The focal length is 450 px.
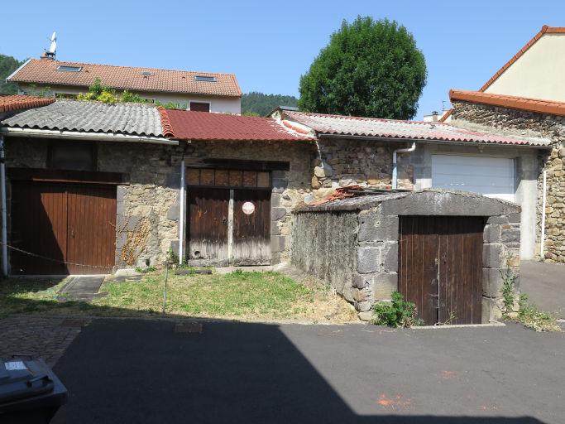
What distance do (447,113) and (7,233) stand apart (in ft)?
43.3

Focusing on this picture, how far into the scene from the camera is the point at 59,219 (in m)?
9.31

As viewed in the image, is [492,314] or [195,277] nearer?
[492,314]

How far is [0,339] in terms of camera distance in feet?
16.3

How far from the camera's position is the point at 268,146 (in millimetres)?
10344

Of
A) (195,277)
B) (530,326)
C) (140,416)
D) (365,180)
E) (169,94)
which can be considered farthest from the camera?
(169,94)

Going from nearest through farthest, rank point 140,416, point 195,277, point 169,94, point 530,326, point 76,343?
point 140,416 < point 76,343 < point 530,326 < point 195,277 < point 169,94

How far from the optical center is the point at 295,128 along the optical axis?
11.3 metres

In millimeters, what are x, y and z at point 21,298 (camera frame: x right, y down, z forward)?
(-4077, 1348, 7078)

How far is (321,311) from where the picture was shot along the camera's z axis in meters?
6.85

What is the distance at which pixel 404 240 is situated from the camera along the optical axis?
6852mm

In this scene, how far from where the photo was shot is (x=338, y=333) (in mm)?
5949

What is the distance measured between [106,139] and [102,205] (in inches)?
57.4

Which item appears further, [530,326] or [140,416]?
[530,326]

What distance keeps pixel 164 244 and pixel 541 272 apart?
8372mm

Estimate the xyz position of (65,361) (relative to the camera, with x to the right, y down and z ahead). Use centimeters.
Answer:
(-211, 146, 443)

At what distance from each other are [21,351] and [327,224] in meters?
4.95

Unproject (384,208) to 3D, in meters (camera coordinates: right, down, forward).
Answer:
(1.47, -0.05, 6.55)

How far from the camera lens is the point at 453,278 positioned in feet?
23.3

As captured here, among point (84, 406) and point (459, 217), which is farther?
point (459, 217)

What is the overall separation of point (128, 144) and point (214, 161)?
1.82 meters

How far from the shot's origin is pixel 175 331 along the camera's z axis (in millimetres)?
5582

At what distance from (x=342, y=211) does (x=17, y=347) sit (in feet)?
15.3
